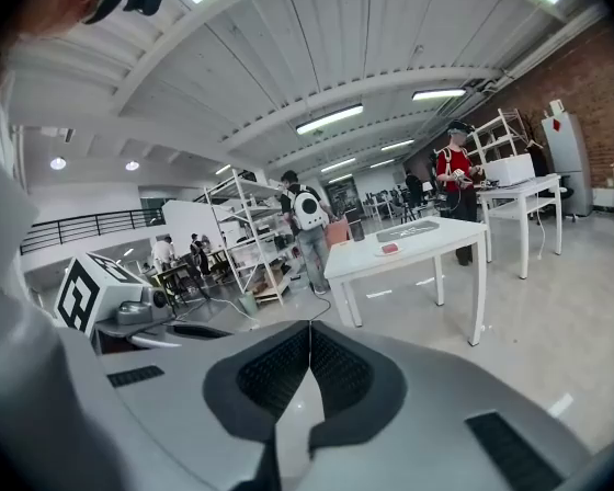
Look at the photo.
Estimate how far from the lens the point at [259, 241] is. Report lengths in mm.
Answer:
approx. 2202 millimetres
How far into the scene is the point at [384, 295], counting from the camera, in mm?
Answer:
approx. 1690 millimetres
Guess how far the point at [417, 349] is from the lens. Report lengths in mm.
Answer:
approx. 61 millimetres
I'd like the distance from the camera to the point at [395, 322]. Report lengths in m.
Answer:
approx. 1.238 metres
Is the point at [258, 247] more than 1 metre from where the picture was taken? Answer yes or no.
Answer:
yes
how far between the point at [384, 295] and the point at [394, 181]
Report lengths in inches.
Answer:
approx. 186.1 inches
